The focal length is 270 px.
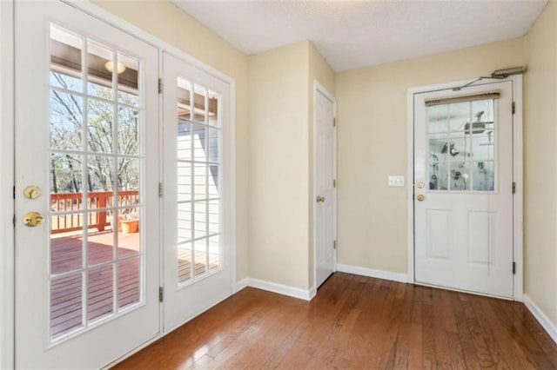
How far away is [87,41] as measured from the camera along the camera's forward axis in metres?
1.58

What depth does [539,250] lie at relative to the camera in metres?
2.21

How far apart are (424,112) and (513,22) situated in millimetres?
947

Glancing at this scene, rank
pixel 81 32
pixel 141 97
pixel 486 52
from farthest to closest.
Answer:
pixel 486 52
pixel 141 97
pixel 81 32

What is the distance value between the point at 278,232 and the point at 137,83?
176 centimetres

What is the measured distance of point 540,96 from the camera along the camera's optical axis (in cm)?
219

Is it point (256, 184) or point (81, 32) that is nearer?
point (81, 32)

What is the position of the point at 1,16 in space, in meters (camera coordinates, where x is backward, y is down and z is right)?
(-1.25, -0.76, -1.26)

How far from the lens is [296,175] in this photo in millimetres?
2639

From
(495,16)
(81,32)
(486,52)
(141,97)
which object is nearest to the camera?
(81,32)

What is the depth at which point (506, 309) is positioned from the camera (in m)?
2.38

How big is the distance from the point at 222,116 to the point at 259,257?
57.8 inches

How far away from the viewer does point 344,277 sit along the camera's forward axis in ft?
10.4

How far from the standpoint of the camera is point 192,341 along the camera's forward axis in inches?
75.5

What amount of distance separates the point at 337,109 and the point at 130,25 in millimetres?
2282

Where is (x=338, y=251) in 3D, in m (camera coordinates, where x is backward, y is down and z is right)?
(-3.36, 0.81, 0.74)

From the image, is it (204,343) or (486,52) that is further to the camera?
(486,52)

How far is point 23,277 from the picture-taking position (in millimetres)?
1319

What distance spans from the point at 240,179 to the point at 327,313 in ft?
4.88

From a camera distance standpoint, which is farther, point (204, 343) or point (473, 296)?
point (473, 296)

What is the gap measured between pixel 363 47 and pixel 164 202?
2357 millimetres

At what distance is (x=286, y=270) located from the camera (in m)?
2.70

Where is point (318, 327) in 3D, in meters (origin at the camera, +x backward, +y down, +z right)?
(-2.11, 1.10, 0.31)
